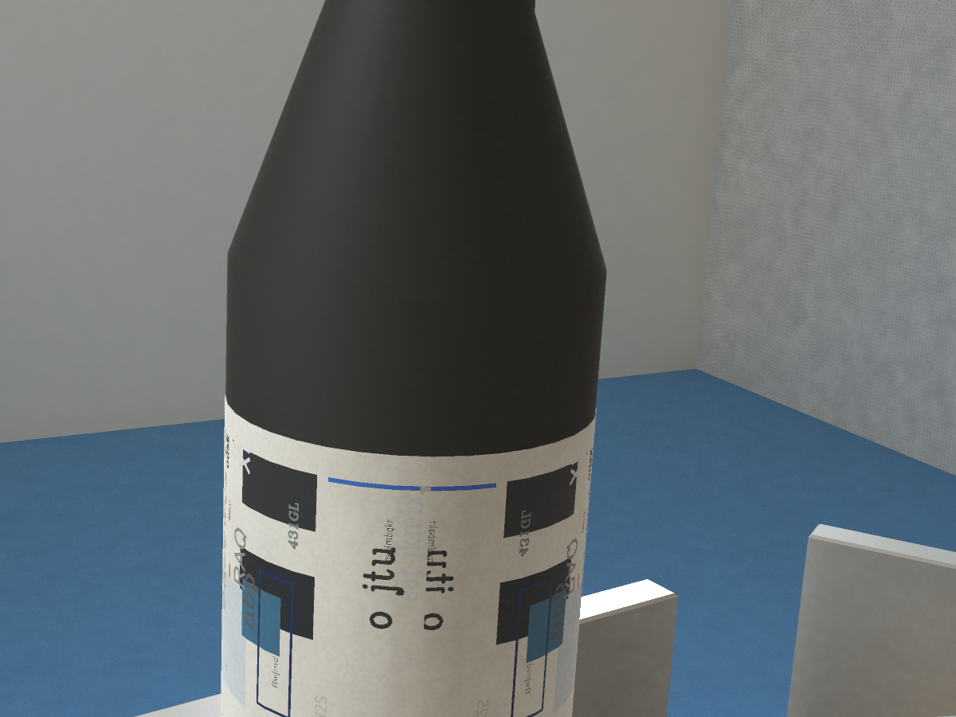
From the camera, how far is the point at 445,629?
0.730ft

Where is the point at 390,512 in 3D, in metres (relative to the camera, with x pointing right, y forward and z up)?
(-0.013, 0.217, -0.022)

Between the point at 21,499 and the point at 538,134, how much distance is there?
3267 millimetres

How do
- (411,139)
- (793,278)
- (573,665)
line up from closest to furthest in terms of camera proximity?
(411,139) → (573,665) → (793,278)

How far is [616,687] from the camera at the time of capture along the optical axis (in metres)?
0.453

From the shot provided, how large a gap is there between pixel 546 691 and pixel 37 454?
353.3cm

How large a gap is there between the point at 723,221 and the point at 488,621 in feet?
14.498

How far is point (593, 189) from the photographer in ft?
14.309

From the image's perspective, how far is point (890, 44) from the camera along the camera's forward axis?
3.911 metres

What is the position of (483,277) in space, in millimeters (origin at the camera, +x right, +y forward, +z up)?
(1, 211, 11)

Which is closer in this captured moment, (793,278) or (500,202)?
(500,202)

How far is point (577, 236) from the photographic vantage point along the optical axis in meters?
0.224

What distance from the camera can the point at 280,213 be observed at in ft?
0.715

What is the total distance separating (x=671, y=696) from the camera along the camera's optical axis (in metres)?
2.577

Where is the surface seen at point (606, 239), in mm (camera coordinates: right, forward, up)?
(382, 4430, 353)

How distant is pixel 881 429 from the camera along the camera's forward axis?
405.2 cm

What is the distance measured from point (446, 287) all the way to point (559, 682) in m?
0.072

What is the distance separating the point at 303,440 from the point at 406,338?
0.023 m

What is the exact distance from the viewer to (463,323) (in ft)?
0.691

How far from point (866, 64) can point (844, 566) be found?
369.8cm

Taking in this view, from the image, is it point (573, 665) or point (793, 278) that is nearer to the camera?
point (573, 665)

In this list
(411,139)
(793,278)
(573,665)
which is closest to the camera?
(411,139)
